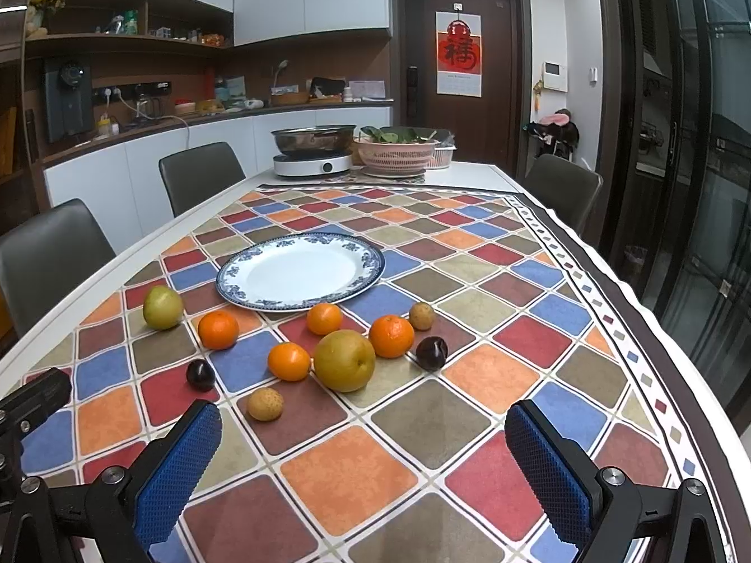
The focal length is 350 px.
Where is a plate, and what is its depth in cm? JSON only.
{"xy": [288, 273], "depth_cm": 43.7}
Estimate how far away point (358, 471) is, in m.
0.206
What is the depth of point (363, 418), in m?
0.245
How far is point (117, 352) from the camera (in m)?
0.304
